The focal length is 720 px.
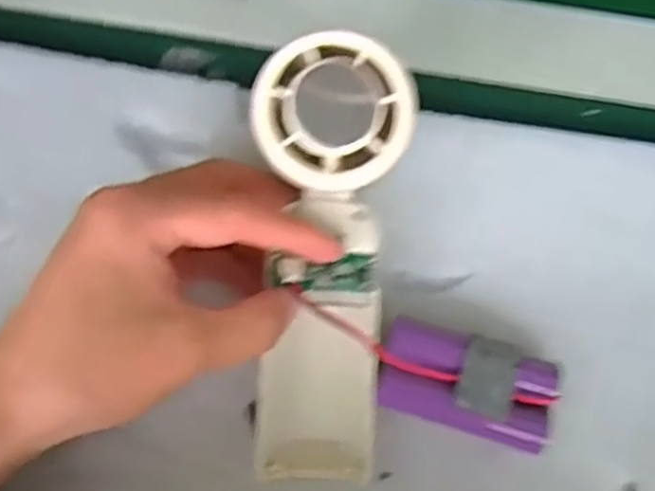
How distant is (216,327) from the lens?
0.24m

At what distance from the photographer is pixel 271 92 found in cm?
25.0

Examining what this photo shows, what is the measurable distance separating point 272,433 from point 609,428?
0.438 feet

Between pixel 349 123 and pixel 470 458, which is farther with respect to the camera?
pixel 470 458

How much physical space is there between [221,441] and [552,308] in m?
0.14

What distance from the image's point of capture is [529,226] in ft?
0.97

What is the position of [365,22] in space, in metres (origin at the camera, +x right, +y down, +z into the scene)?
(0.017, -0.100, 0.323)

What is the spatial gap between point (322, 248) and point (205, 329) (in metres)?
0.05

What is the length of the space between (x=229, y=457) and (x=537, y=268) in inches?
5.67

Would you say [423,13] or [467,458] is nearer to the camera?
[467,458]

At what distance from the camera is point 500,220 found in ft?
0.97

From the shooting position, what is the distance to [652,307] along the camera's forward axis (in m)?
0.29

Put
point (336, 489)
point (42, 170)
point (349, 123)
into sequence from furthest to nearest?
point (42, 170)
point (336, 489)
point (349, 123)

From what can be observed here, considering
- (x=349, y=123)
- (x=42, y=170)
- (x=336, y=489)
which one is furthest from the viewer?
(x=42, y=170)

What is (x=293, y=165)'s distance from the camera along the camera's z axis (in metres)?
0.25

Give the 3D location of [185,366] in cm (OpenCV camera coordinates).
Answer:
(-4.7, 4.0, 23.5)

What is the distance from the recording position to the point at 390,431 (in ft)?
0.94

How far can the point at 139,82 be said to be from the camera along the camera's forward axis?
323mm

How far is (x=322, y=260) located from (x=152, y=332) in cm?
6.8

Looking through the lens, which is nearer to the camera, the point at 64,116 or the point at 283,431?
the point at 283,431

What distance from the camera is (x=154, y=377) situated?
233 mm

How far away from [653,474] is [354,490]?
11.6cm

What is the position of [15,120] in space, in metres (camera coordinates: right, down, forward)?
(-0.135, -0.054, 0.311)
